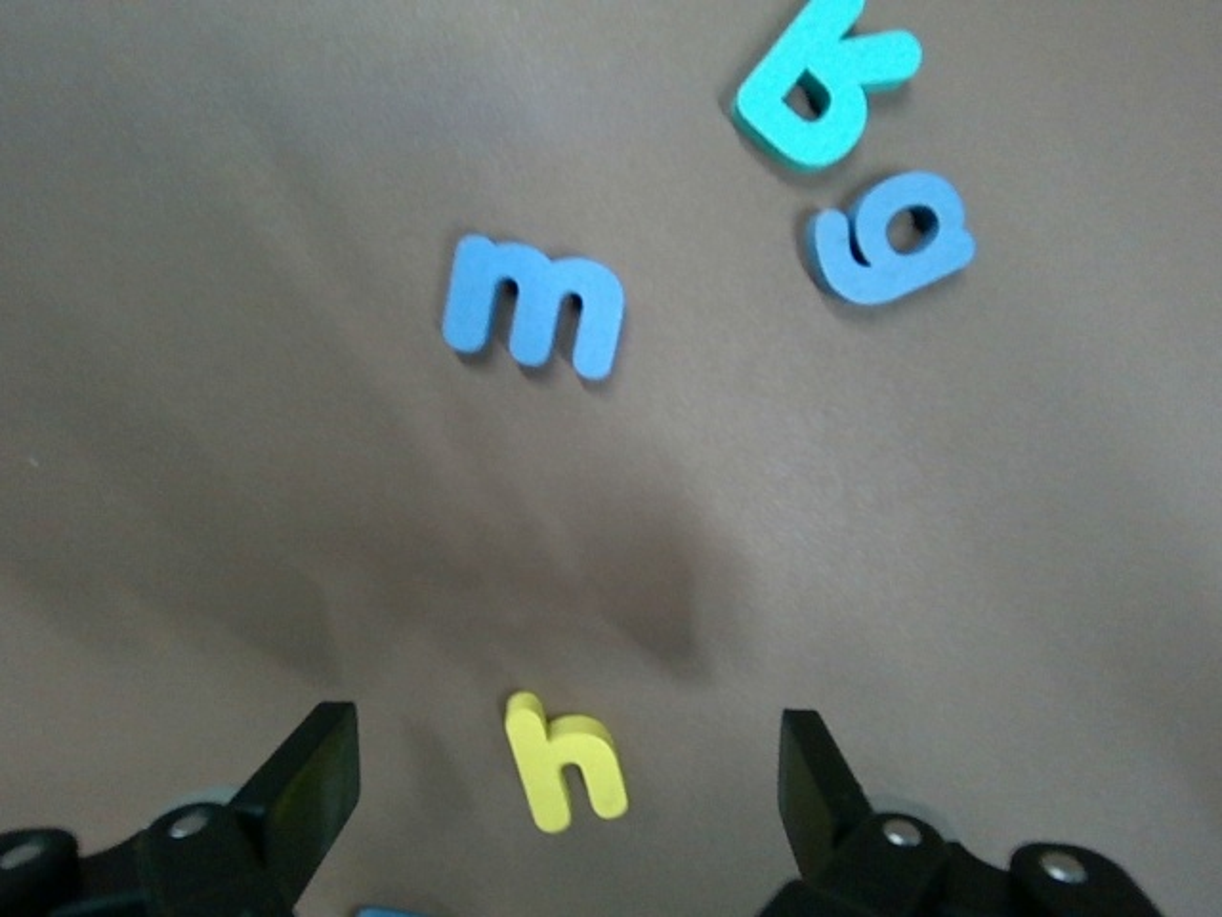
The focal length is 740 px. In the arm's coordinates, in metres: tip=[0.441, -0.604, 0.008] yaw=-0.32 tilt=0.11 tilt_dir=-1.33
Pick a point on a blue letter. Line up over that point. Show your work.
Blue letter: pixel (485, 262)
Going straight down, the gripper lands at: (570, 716)
Offset right in the image ≈ -0.015 m
Offset up in the image ≈ 0.105 m
Image right, in the arm's axes = (cos(yaw), sin(yaw)) = (cos(-0.32), sin(-0.32)) = (0.949, -0.315)
Image up, in the arm's axes = (-sin(yaw), cos(yaw)) = (0.315, 0.949)
Move = offset right * image right + offset up * image up = -0.015 * (0.949, -0.315) + 0.105 * (0.315, 0.949) = (0.019, 0.104) m
Target = tip + move = (0.441, -0.604) + (0.019, 0.104) = (0.460, -0.500) m
Distance to move = sqrt(0.019^2 + 0.104^2) = 0.106 m
Lined up before moving (within 0.02 m)? 0.106 >= 0.02, so no
